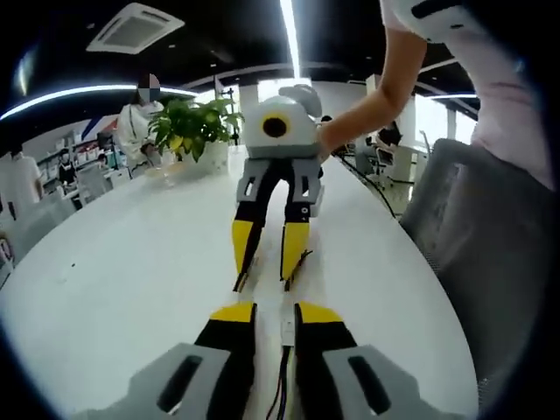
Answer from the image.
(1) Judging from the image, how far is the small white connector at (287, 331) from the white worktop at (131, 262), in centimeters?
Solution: 25 centimeters
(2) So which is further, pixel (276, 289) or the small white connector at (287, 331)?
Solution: pixel (276, 289)
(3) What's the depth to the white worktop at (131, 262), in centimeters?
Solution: 21 centimeters
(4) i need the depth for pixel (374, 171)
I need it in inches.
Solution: 117 inches
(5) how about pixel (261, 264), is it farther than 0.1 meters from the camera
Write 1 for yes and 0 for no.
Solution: 1
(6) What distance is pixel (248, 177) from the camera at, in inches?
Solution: 8 inches
